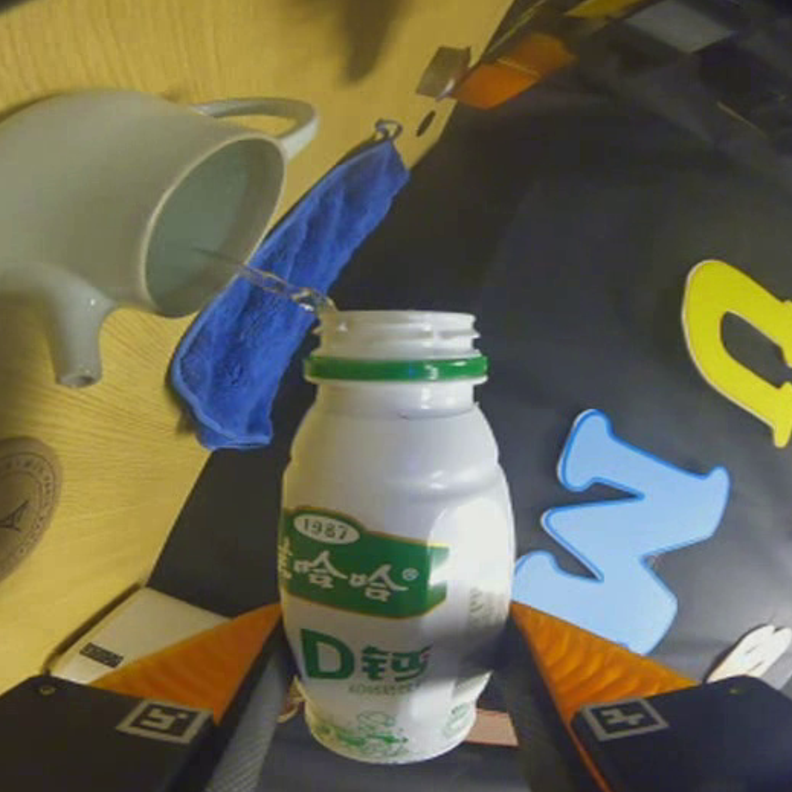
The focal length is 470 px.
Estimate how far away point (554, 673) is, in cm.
9.2
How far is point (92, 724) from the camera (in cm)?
5.9
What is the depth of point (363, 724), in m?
0.114
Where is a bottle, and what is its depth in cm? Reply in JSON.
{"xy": [397, 530], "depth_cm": 9.2}
